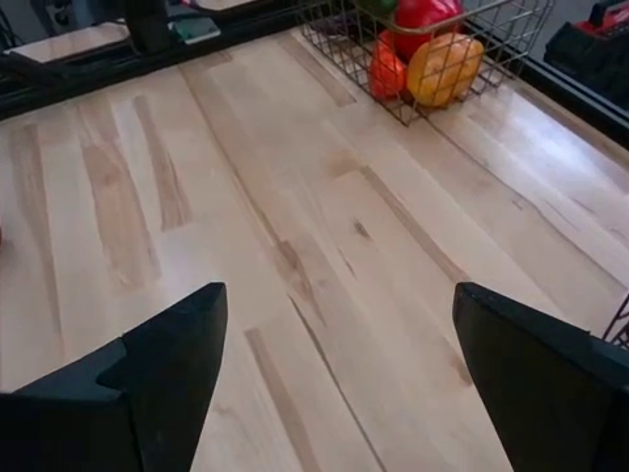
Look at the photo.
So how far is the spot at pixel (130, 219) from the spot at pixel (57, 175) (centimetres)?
12.2 cm
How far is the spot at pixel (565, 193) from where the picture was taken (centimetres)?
38.9 cm
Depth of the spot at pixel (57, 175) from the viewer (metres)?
0.454 m
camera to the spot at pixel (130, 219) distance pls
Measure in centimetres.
40.7 cm
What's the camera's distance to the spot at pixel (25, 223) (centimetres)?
41.3 cm
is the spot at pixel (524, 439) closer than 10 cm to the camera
yes
